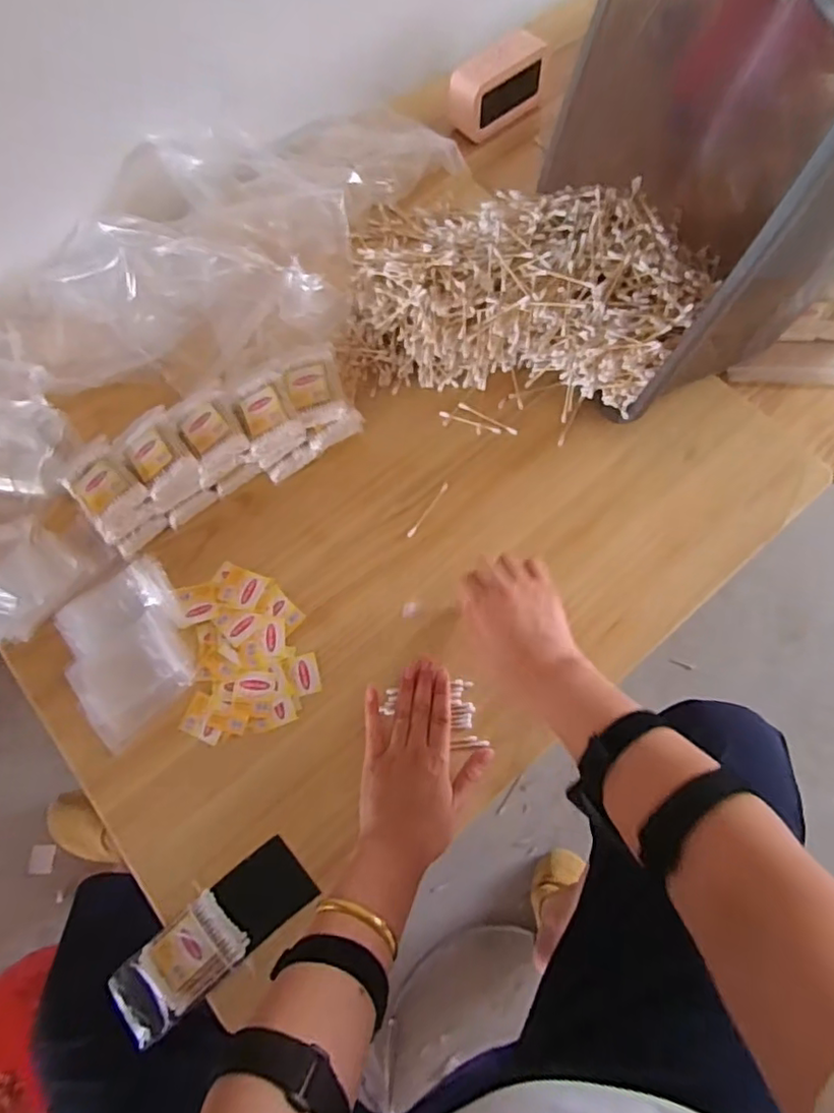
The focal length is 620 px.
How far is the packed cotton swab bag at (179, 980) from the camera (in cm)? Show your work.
Edges: (123, 1019), (232, 921)
Physical span ≈ 12.3 cm
Span in the image = √((232 − 123)² + (1019 − 921)²) = 147 px
Distance = focal length × physical span ÷ span in the image = 620 × 12.3 ÷ 147 = 51.9 cm
